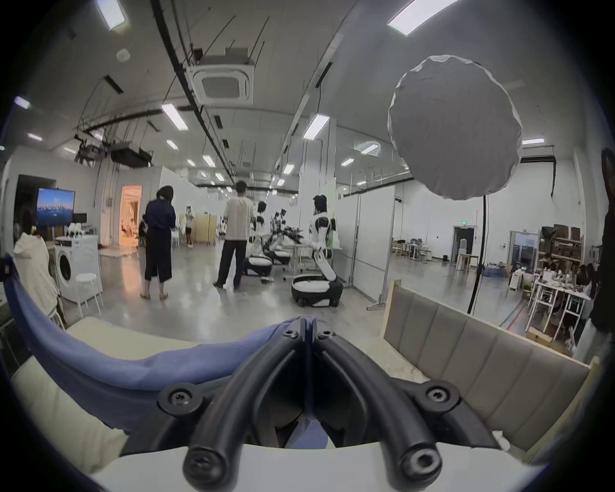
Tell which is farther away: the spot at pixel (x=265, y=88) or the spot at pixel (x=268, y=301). the spot at pixel (x=265, y=88)
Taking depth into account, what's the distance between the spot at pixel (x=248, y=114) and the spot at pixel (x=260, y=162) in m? 2.85 m
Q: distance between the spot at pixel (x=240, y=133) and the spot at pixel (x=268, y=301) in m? 7.17 m
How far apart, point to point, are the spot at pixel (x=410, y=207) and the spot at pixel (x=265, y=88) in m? 8.86 m
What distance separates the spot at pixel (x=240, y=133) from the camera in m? 6.45 m
